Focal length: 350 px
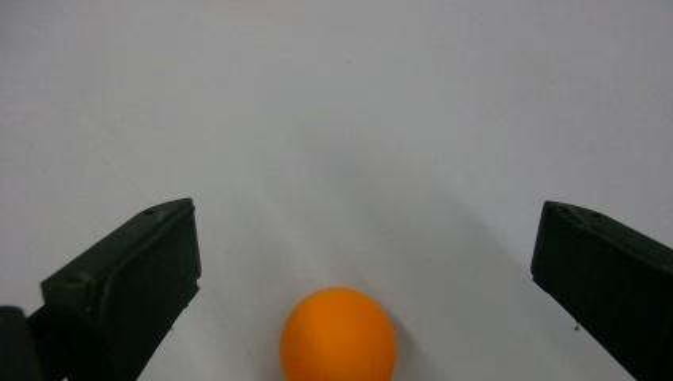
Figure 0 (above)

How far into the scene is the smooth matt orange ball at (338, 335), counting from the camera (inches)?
about 4.2 inches
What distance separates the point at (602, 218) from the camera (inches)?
about 3.1 inches
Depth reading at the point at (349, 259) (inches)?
about 6.0 inches
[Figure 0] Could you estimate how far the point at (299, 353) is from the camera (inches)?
about 4.3 inches
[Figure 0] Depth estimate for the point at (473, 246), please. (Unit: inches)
about 6.3 inches
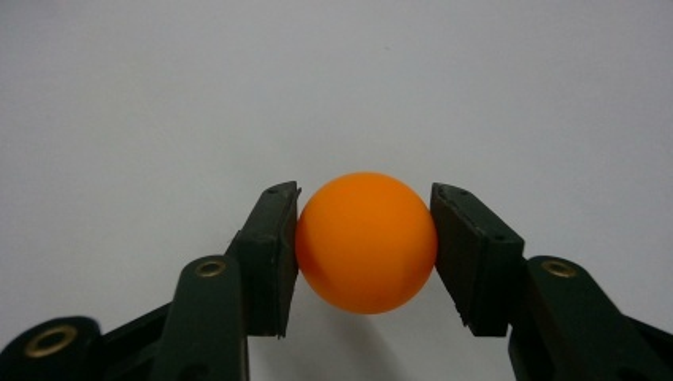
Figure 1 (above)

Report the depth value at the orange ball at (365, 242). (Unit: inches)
about 3.1 inches
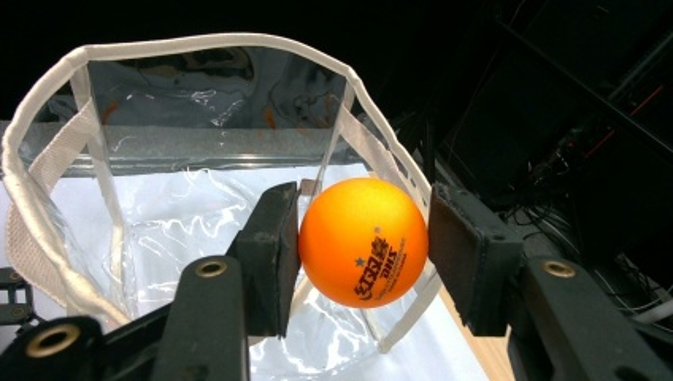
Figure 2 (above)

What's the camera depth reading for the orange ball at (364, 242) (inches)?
about 3.0 inches
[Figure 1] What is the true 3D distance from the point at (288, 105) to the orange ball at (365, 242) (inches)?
about 5.0 inches
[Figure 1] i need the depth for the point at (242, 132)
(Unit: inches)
about 7.0 inches
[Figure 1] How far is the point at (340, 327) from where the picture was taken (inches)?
about 5.4 inches
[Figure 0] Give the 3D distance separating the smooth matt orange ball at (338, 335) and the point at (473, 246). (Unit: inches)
about 3.3 inches
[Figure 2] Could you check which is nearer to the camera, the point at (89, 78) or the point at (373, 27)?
the point at (89, 78)
